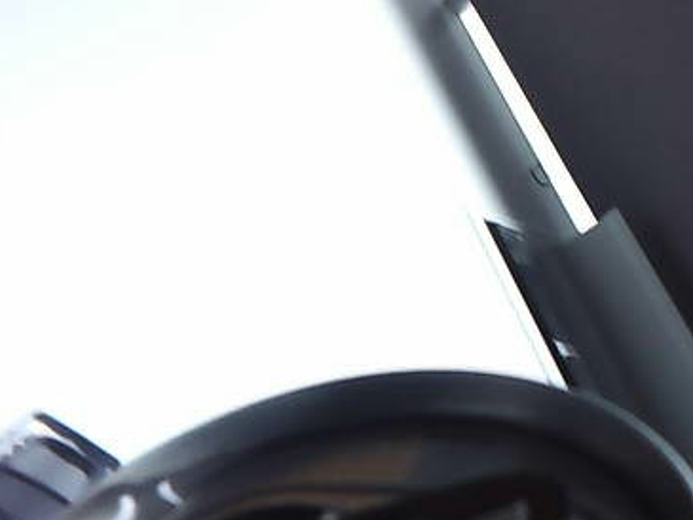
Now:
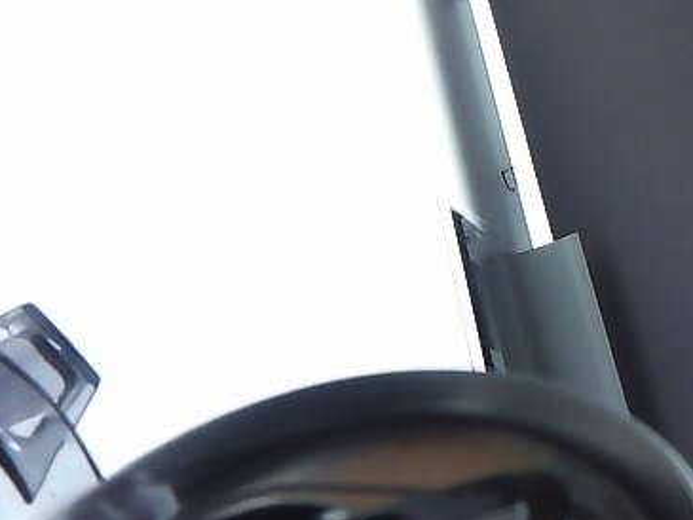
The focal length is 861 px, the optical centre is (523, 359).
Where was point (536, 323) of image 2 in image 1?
[599, 308]
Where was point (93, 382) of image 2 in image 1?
[112, 465]
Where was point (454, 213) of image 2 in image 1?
[488, 223]
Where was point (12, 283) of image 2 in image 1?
[67, 400]
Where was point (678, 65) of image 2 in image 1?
[673, 14]
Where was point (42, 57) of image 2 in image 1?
[51, 190]
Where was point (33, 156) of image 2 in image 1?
[62, 281]
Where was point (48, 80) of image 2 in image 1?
[61, 209]
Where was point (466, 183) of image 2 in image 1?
[495, 192]
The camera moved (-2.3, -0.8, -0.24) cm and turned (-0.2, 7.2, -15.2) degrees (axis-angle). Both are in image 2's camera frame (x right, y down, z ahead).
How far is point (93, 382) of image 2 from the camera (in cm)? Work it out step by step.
Match in image 1: (112, 465)
Lens distortion: small
Without the rotation = (112, 465) rotated by (0.2, -7.2, 15.2) degrees = (-43, 335)
Shift in x = -43 - 93 = -136 px
Pixels from centre = -43 - 523 = -566 px
Depth = (focal length * move right - pixels from centre * move ahead) / shift = (861 * (-2.3) - (-566) * (-0.24)) / (-136) = (-1980.3 - 135.84) / (-136) = -2116.14 / (-136) = 15.6 cm
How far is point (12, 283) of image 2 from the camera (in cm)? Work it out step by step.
Match in image 1: (67, 400)
Lens distortion: small
Without the rotation = (67, 400) rotated by (0.2, -7.2, 15.2) degrees = (-75, 254)
Shift in x = -75 - 12 = -87 px
Pixels from centre = -75 - 523 = -598 px
Depth = (focal length * move right - pixels from centre * move ahead) / shift = (861 * (-2.3) - (-598) * (-0.24)) / (-87) = (-1980.3 - 143.52) / (-87) = -2123.82 / (-87) = 24.4 cm
